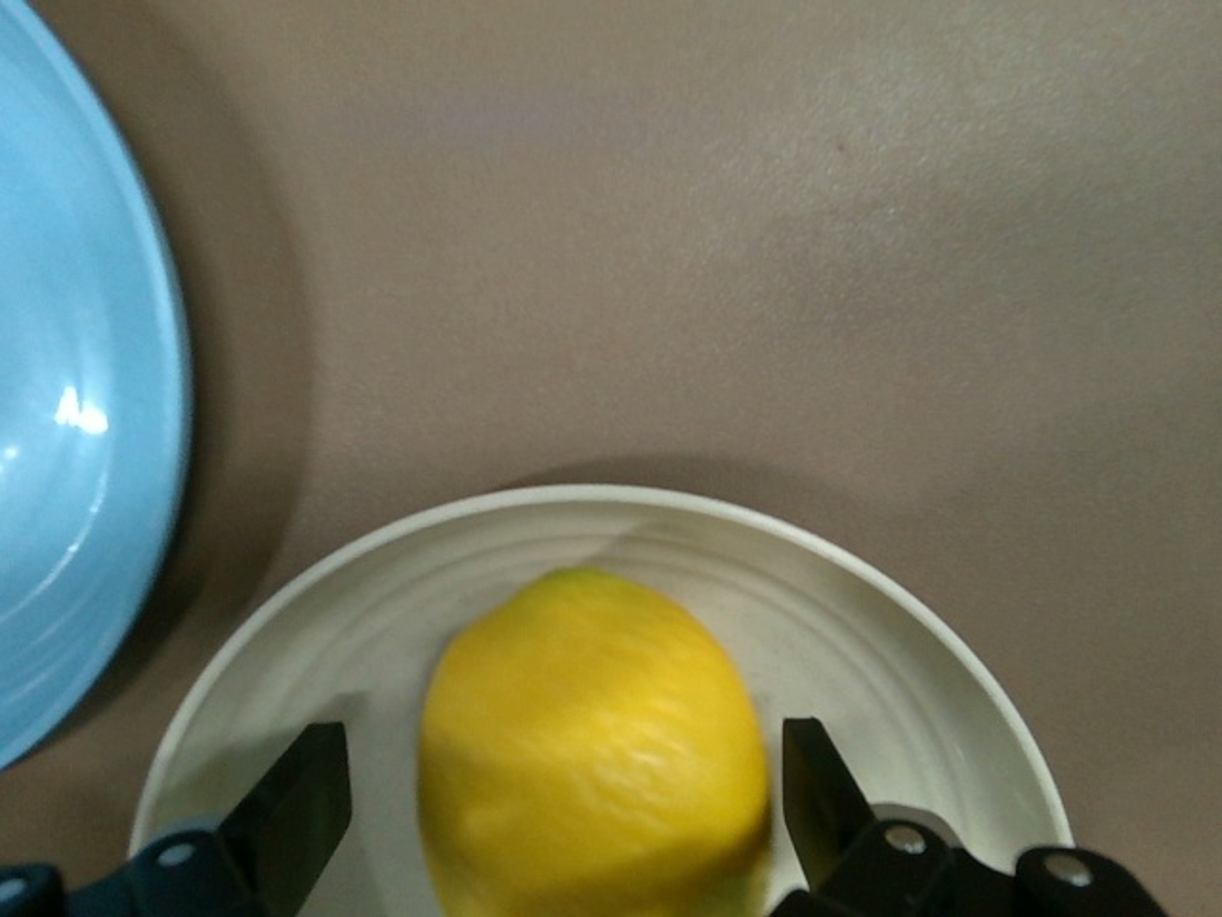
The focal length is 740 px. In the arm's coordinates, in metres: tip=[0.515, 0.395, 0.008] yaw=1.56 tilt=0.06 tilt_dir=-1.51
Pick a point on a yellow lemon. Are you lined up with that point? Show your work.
Yellow lemon: pixel (596, 746)
Going straight down, the gripper lands at: (567, 730)
Offset right in the image ≈ 0.009 m
Offset up in the image ≈ 0.013 m, ignoring height (the point only appears below the landing spot because of the viewpoint)
Image right, in the arm's axes = (cos(yaw), sin(yaw)) = (cos(1.56), sin(1.56)) = (0.011, 1.000)
Image up, in the arm's axes = (-sin(yaw), cos(yaw)) = (-1.000, 0.011)
Move = offset right × image right + offset up × image up = 0.009 × (0.011, 1.000) + 0.013 × (-1.000, 0.011) = (-0.013, 0.009) m
New position = tip + move = (0.515, 0.395) + (-0.013, 0.009) = (0.502, 0.404) m
Length of the move = √((-0.013)² + 0.009²) = 0.016 m
Lined up (within 0.02 m)? 0.016 < 0.02, so yes
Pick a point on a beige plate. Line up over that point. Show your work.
Beige plate: pixel (898, 633)
Going straight down, the gripper lands at: (567, 730)
Offset right in the image ≈ 0.070 m
Offset up in the image ≈ 0.024 m
Image right, in the arm's axes = (cos(yaw), sin(yaw)) = (cos(1.56), sin(1.56)) = (0.011, 1.000)
Image up, in the arm's axes = (-sin(yaw), cos(yaw)) = (-1.000, 0.011)
Move = offset right × image right + offset up × image up = 0.070 × (0.011, 1.000) + 0.024 × (-1.000, 0.011) = (-0.023, 0.070) m
New position = tip + move = (0.515, 0.395) + (-0.023, 0.070) = (0.492, 0.465) m
Length of the move = √((-0.023)² + 0.070²) = 0.074 m
Already lined up (within 0.02 m)? 0.074 ≥ 0.02, so no
